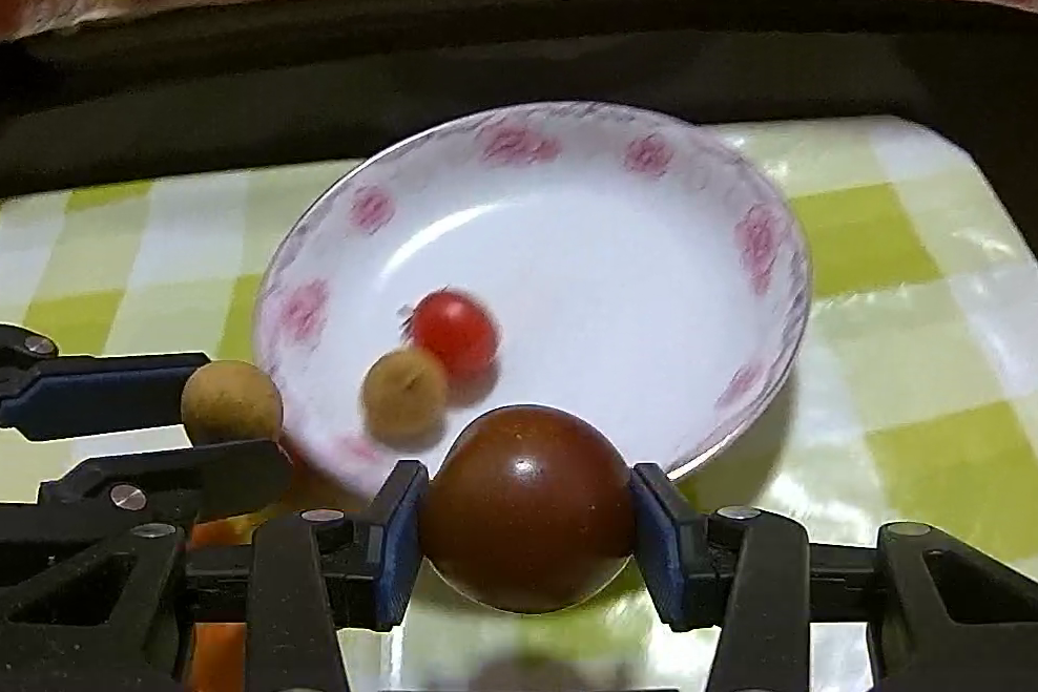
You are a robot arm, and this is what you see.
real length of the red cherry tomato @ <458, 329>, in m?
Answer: My estimate is 0.030m.
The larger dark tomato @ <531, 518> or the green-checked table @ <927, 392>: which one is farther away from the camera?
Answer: It would be the green-checked table.
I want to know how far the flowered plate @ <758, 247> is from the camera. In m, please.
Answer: The depth is 0.251m.
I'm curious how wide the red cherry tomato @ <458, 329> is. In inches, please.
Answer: Around 0.8in across.
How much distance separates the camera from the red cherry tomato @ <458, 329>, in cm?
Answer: The red cherry tomato @ <458, 329> sits about 23.9cm away.
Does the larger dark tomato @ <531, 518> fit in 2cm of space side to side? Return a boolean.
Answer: False
